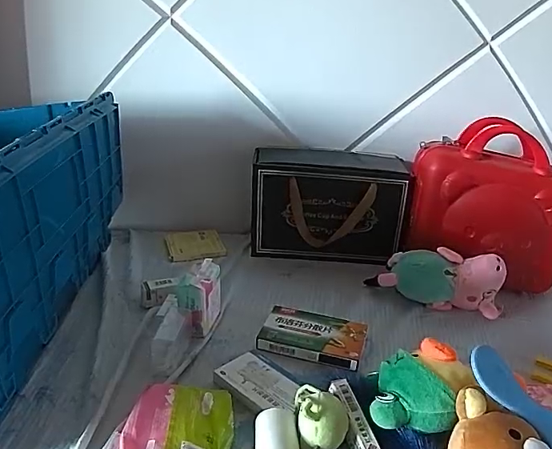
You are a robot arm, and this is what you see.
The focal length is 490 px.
Pixel (x=282, y=251) sits 89.7 centimetres from the camera.
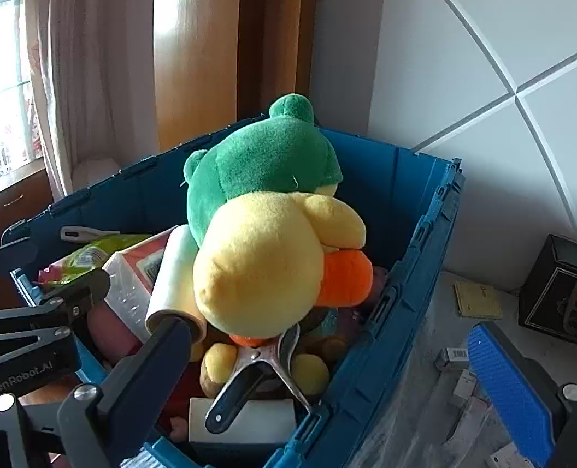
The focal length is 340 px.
Pixel (x=308, y=352) sits 24.8 centimetres from the camera.
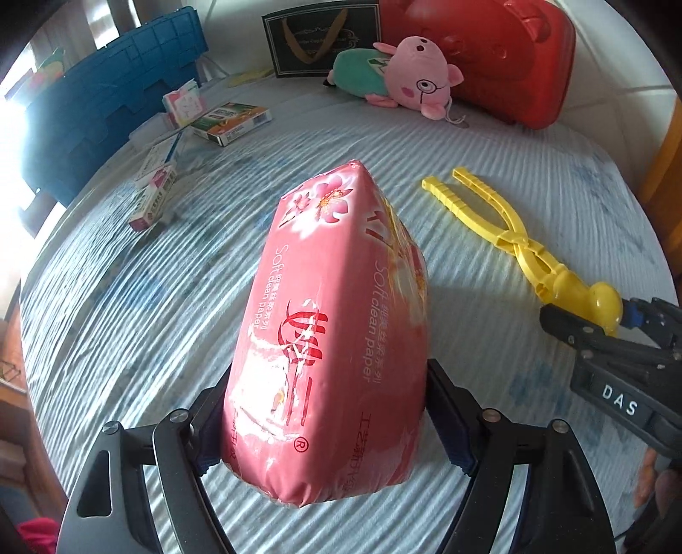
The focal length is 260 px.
Pixel (x=283, y=255) sits 9.1 centimetres from the camera.
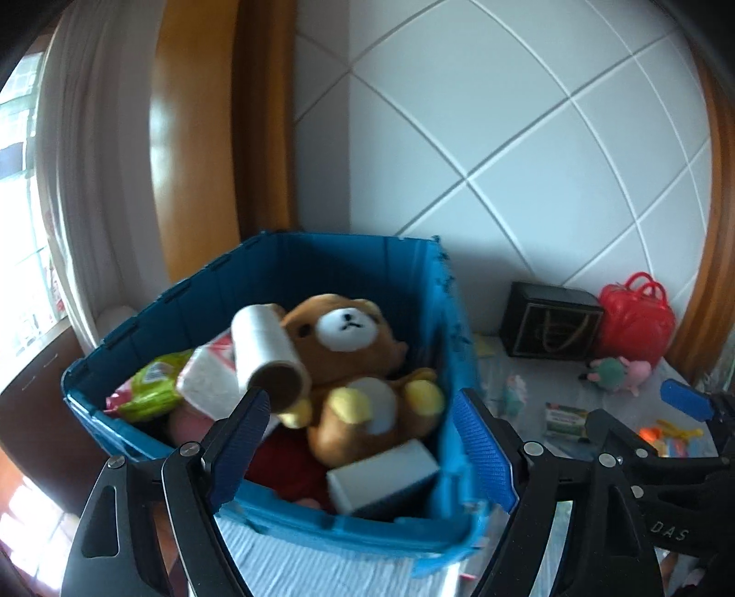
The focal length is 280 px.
Pixel (x=298, y=292) sits 69.7 centimetres from the camera.
